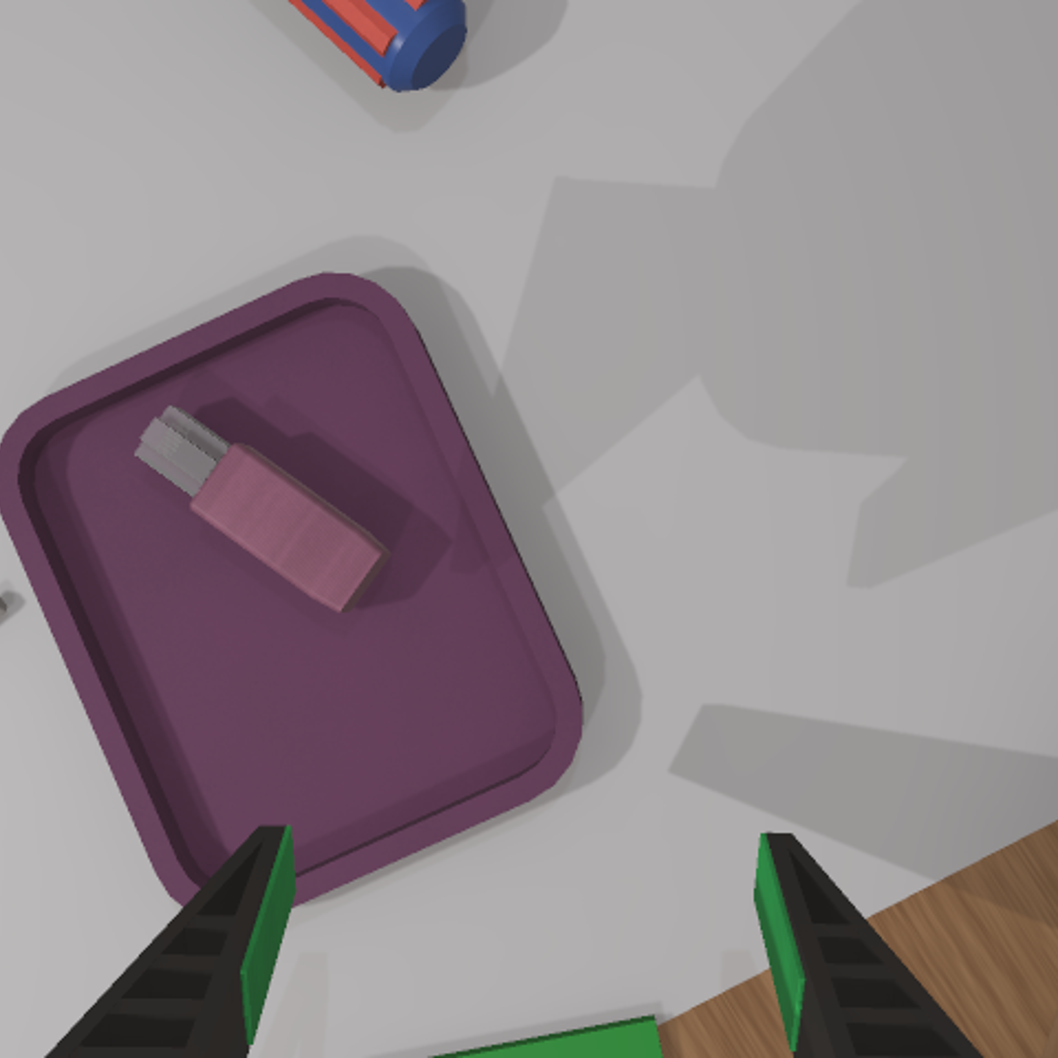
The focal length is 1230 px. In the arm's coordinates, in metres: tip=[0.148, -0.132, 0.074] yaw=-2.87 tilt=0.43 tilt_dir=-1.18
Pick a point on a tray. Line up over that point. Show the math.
Tray: pixel (254, 655)
Spot straight below the gripper: (543, 795)
Offset right in the picture ≈ -0.057 m
Offset up in the picture ≈ 0.027 m
Picture right, in the arm's axes = (cos(yaw), sin(yaw)) = (cos(-2.87), sin(-2.87)) = (-0.963, -0.268)
Picture up, in the arm's axes = (-sin(yaw), cos(yaw)) = (0.268, -0.963)
Move = offset right × picture right + offset up × picture up = -0.057 × (-0.963, -0.268) + 0.027 × (0.268, -0.963) = (0.062, -0.011) m
New position = tip + move = (0.148, -0.132) + (0.062, -0.011) = (0.210, -0.143) m
Length of the move = √(0.062² + (-0.011)²) = 0.063 m
Lined up to begin with (within 0.02 m)? 0.063 ≥ 0.02, so no
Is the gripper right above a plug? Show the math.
Plug: pixel (265, 510)
Spot straight below the gripper: (543, 795)
Offset right in the picture ≈ -0.051 m
Offset up in the picture ≈ 0.055 m
Picture right, in the arm's axes = (cos(yaw), sin(yaw)) = (cos(-2.87), sin(-2.87)) = (-0.963, -0.268)
Picture up, in the arm's axes = (-sin(yaw), cos(yaw)) = (0.268, -0.963)
Move = offset right × picture right + offset up × picture up = -0.051 × (-0.963, -0.268) + 0.055 × (0.268, -0.963) = (0.064, -0.039) m
New position = tip + move = (0.148, -0.132) + (0.064, -0.039) = (0.212, -0.171) m
Length of the move = √(0.064² + (-0.039)²) = 0.075 m
Lined up (within 0.02 m)? 0.075 ≥ 0.02, so no
